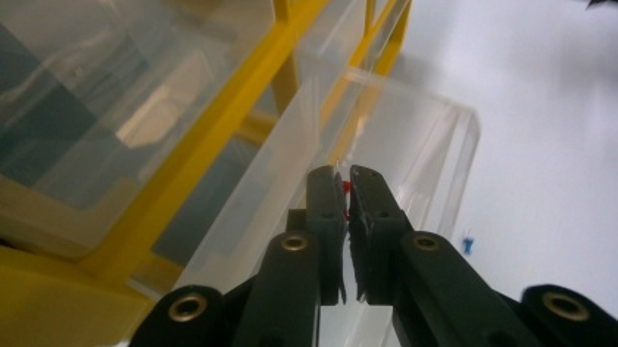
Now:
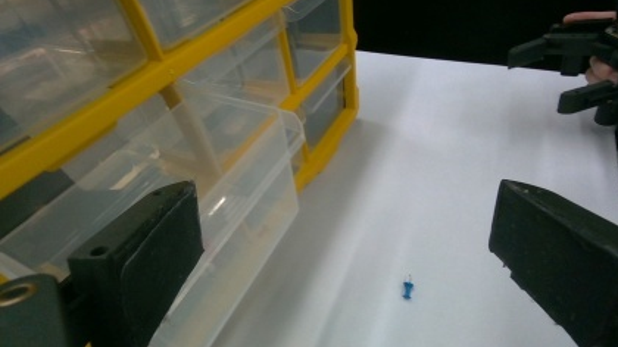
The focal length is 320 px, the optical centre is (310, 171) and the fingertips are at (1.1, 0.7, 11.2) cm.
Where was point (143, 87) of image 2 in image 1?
[272, 64]
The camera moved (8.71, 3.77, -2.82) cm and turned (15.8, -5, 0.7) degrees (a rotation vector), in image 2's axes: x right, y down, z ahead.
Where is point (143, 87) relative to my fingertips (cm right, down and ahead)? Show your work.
In image 1: (272, 64)
Lens distortion: small
Corrected for the turn = (272, 64) rotated by (-15.8, 5, -0.7) degrees = (301, 157)
Parallax in x = 301 - 143 = 158 px
Pixels from centre = 301 - 310 = -9 px
Depth = (focal length * move right - pixels from centre * move ahead) / parallax = (320 * 8.71 - (-9) * (-2.82)) / 158 = (2787.2 - 25.38) / 158 = 2761.82 / 158 = 17.5 cm
Right of the camera = (x - centre x) * depth / focal length = (143 - 310) * 17.5 / 320 = -9.1 cm
Down from the camera = (y - centre y) * depth / focal length = (87 - 171) * 17.5 / 320 = -4.6 cm
Offset = (right, down, depth) - fingertips = (-9.1, -4.6, 17.5) - (1.1, 0.7, 11.2) = (-10.2, -5.3, 6.3) cm
Would the fingertips close on that exact spot? no
